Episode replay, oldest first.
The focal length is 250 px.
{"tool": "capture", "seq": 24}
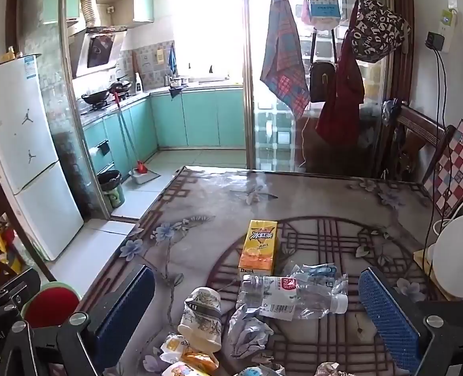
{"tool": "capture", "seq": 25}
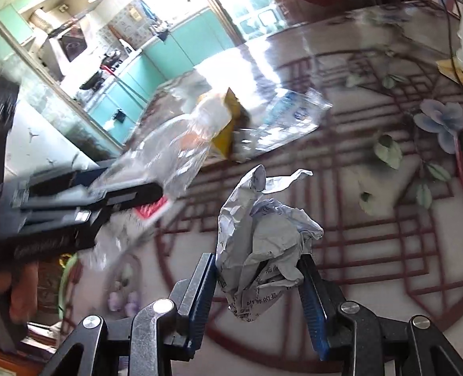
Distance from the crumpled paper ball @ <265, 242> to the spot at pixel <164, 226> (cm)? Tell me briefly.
My estimate is 22.8 cm.
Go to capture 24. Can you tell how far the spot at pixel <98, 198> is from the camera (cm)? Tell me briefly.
Roughly 179.8 cm.
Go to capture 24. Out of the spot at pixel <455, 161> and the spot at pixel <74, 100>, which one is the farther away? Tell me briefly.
The spot at pixel <74, 100>, by depth.
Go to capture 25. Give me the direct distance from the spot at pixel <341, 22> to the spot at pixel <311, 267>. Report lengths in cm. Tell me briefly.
About 52.9 cm apart.
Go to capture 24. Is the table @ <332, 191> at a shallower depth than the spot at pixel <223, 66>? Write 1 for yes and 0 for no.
1
